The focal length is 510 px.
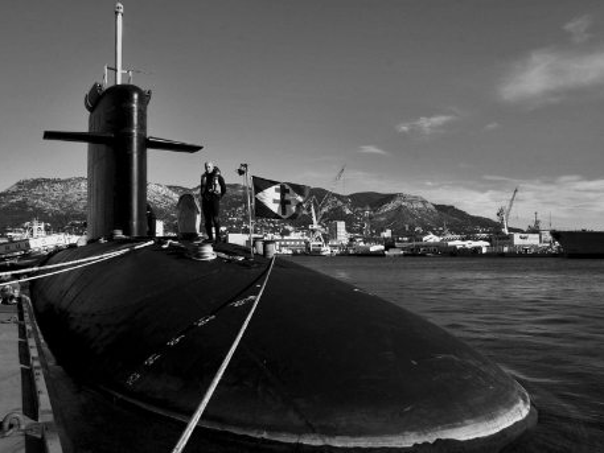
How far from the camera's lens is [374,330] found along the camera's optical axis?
459cm

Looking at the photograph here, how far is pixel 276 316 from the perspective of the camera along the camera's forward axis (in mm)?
4923

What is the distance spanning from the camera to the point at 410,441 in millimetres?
3537

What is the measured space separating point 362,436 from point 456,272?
4881 centimetres

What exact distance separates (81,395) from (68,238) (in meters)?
57.1

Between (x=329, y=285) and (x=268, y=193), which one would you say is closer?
(x=329, y=285)

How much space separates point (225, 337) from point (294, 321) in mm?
638

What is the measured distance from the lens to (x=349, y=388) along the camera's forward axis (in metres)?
3.79

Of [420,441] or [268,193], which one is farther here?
[268,193]

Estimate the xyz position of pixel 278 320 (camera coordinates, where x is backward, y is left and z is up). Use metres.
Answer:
(-4.84, 0.22, -0.88)

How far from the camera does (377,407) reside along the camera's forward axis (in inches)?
143

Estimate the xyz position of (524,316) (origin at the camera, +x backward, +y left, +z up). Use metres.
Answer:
(-15.26, -6.73, -2.73)

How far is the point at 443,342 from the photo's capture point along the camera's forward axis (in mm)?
4761

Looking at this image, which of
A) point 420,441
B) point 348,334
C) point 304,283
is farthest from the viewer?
point 304,283

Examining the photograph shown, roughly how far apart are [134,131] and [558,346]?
939 cm

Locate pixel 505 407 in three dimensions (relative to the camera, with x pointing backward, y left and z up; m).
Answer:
(-4.22, -1.70, -1.52)

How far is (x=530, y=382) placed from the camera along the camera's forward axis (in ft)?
23.2

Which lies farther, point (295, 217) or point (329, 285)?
point (295, 217)

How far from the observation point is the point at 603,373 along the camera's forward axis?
25.0 feet

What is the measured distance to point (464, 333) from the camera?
1198 centimetres

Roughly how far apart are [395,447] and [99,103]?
9.85 metres

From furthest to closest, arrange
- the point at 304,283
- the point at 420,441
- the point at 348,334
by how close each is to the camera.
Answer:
the point at 304,283
the point at 348,334
the point at 420,441

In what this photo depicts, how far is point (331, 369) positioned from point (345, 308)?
1.13 metres
